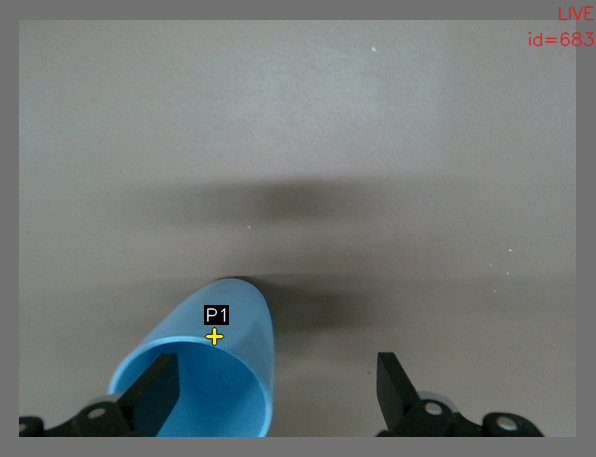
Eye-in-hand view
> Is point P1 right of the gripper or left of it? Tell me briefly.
left
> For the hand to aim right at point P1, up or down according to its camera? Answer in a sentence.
Shift up, then it points at point P1.
